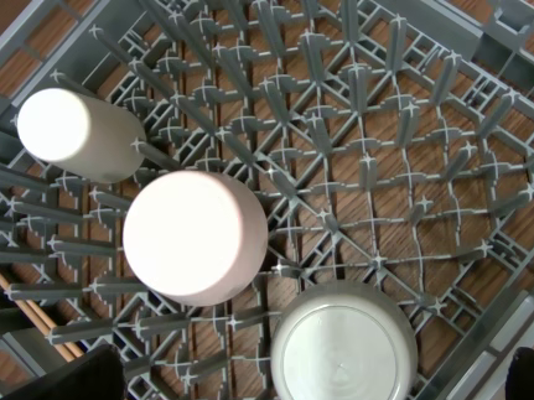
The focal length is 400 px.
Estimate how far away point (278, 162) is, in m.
0.394
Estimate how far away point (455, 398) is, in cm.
28.5
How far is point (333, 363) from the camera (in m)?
0.278
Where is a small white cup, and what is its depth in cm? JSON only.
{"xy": [78, 131], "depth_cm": 30.6}
